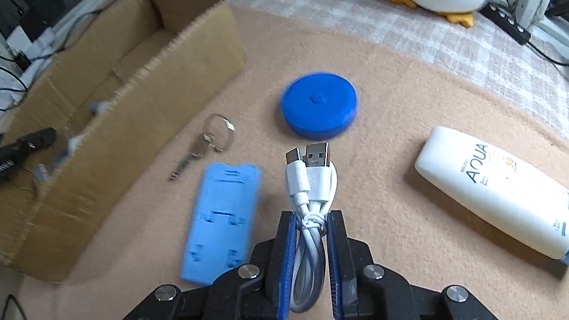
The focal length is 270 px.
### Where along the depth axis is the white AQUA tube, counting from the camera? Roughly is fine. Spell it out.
twelve centimetres

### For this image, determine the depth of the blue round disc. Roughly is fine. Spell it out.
seventeen centimetres

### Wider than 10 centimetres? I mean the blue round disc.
no

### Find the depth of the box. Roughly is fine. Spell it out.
twelve centimetres

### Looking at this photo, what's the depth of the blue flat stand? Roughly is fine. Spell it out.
fifteen centimetres

